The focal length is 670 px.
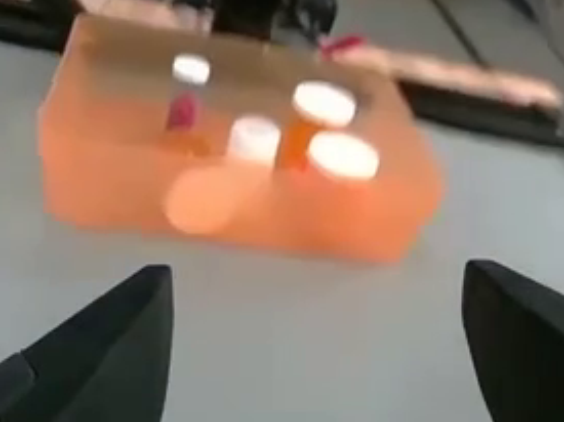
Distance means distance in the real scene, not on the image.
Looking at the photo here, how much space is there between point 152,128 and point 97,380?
0.455m

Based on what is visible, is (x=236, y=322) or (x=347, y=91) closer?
(x=236, y=322)

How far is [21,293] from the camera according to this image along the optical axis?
0.349m

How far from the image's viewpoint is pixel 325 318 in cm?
39.2

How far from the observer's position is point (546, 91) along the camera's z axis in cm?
75.5

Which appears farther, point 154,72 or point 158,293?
point 154,72

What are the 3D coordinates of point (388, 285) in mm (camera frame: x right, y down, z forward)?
(67, 47, 429)

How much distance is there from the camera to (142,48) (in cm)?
51.9

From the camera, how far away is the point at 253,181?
391 mm

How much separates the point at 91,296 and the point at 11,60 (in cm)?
28.1

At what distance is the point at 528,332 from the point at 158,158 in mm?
308

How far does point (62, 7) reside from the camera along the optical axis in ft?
1.850

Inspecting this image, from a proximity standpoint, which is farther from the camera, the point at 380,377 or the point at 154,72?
the point at 154,72

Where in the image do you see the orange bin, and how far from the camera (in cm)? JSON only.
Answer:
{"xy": [304, 218], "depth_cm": 41.3}

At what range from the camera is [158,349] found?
94 mm

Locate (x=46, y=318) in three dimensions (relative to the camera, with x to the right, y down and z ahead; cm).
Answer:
(-12.0, 5.5, 34.1)

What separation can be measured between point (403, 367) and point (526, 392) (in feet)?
0.970

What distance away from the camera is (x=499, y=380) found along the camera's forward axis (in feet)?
0.312
